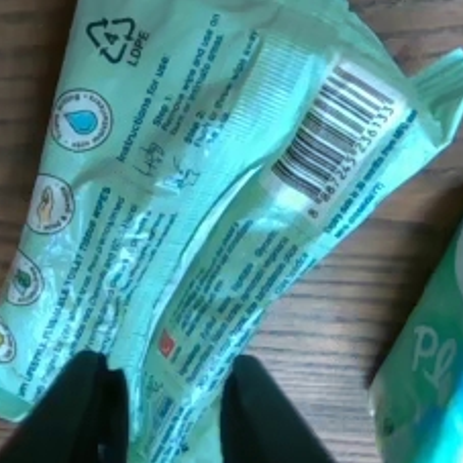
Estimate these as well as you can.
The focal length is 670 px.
- Which direction, right or left, would the barcode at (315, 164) need to go to end up on the other side of the mint-green plastic packet at (241, 119) as seen by the camera?
= left
- Sweeping the barcode away from the mint-green plastic packet at (241, 119) means moving it which way in the image, right or left?
= right
